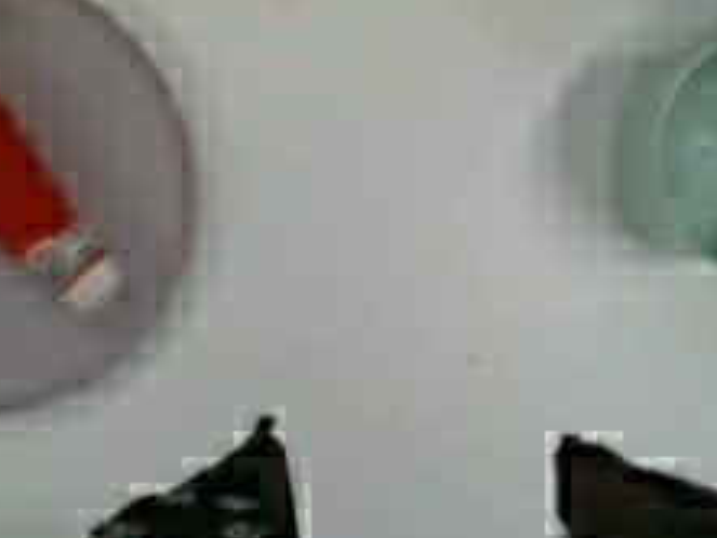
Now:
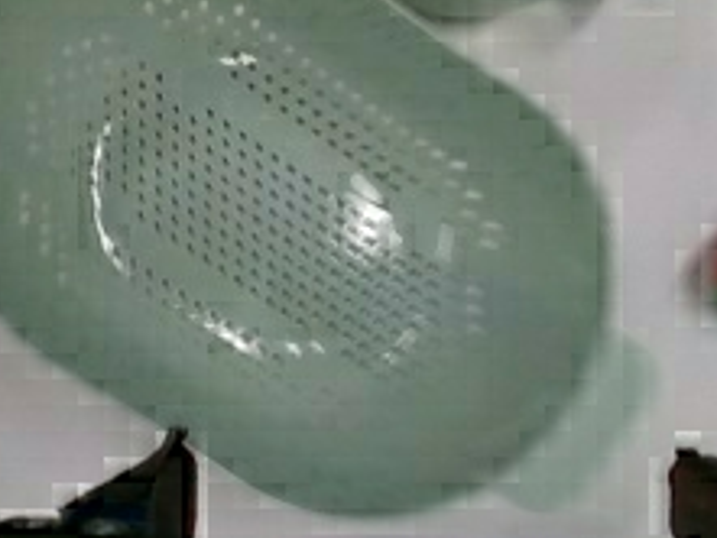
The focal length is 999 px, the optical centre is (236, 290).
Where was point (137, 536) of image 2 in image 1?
on the gripper
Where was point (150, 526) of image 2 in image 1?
on the gripper
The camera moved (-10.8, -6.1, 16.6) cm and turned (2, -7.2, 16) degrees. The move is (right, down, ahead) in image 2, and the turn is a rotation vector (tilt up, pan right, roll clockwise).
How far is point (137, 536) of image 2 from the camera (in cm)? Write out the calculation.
Match in image 1: it moves with the camera, so can't triangulate
Estimated depth ≈ 11.7 cm
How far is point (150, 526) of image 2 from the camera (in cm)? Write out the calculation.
Match in image 1: it moves with the camera, so can't triangulate
Estimated depth ≈ 12.1 cm
